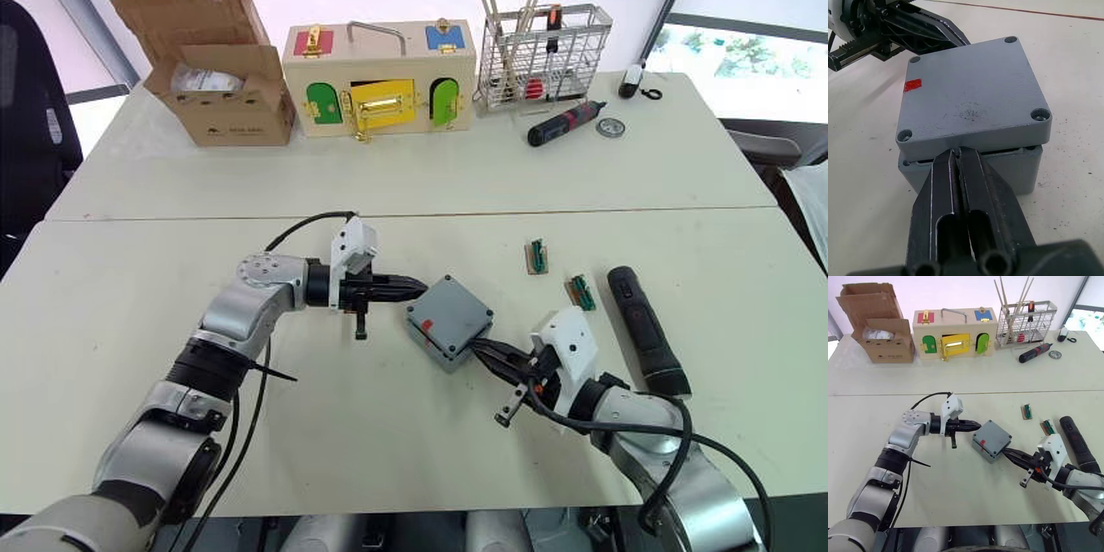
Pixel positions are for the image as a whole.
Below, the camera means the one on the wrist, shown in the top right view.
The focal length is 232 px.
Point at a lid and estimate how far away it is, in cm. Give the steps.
Position in the image: (970, 96)
Edges: (900, 106), (1040, 89)
Apparent size = √((1040 - 900)² + (106 - 89)²) = 141 px
Actual size ≈ 6.6 cm
Depth = focal length · actual size / apparent size = 232 · 6.6 / 141 = 10.9 cm
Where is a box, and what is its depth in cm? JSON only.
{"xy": [1020, 167], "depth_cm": 10.9}
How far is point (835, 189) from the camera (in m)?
0.161
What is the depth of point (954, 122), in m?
0.101
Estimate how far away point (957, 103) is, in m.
0.109
